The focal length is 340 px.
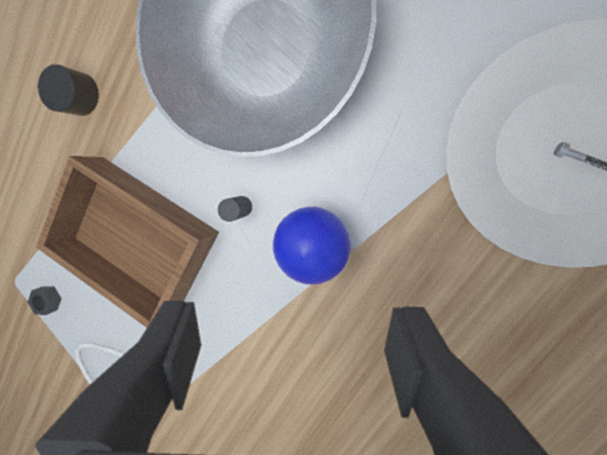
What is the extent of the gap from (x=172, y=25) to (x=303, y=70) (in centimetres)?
10.5

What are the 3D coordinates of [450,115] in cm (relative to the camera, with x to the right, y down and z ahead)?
(10.3, -8.0, 24.5)

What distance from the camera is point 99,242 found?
12.61 inches

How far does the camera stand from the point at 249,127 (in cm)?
25.8

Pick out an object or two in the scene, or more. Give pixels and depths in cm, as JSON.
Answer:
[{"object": "bowl", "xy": [256, 28], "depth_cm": 25.7}, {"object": "bolt", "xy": [583, 157], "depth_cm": 22.5}, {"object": "plate", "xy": [590, 110], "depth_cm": 22.6}, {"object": "tray", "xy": [124, 237], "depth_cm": 31.4}, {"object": "cap", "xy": [234, 208], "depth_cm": 25.9}, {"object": "ball", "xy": [312, 246], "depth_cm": 22.4}]

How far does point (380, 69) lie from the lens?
24.9cm

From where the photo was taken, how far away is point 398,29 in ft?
0.80

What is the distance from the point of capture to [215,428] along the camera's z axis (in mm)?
331

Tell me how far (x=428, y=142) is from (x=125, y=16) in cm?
27.4

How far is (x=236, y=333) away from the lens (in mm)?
309

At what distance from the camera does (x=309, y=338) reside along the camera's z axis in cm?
29.6

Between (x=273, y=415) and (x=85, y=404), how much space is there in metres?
0.27

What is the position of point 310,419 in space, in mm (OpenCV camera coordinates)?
(6, 167, 308)

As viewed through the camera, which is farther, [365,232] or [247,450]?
[247,450]

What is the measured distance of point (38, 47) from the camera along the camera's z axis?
303 mm

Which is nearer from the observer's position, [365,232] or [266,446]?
[365,232]

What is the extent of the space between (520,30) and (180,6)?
23.9 cm
